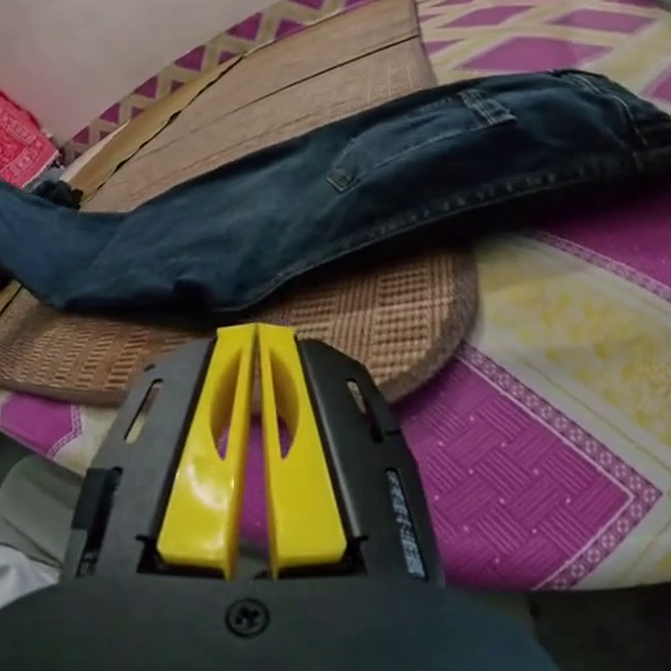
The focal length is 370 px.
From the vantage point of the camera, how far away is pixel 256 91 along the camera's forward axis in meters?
0.823

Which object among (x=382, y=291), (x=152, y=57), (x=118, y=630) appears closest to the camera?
(x=118, y=630)

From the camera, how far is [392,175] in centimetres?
25.4

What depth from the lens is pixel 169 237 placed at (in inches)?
16.67

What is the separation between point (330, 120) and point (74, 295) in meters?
0.451

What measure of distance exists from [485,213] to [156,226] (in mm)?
435

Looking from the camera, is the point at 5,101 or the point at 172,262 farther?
the point at 5,101

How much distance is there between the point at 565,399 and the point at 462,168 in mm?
159

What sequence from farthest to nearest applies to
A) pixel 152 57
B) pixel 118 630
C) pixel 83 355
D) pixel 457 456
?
pixel 152 57
pixel 83 355
pixel 457 456
pixel 118 630

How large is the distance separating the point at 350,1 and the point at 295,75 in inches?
46.56

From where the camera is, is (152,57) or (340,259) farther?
(152,57)

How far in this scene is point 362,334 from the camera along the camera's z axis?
0.762ft

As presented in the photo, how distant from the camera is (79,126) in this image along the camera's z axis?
6.934 ft

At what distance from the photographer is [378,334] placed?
0.748 ft

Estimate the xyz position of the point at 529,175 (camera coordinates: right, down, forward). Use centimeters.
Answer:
(13.1, -10.2, 21.8)

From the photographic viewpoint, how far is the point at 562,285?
0.673 feet

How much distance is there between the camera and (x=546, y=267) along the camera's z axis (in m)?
0.216

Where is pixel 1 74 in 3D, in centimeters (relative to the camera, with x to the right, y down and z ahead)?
(-245.4, -207.2, 162.7)

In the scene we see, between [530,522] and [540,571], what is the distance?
22 millimetres

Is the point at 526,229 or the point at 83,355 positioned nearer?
the point at 526,229

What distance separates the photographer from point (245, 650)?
0.128 ft

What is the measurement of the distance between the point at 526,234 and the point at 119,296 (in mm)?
393

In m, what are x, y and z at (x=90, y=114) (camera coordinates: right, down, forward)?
(-1.740, -1.671, 2.042)
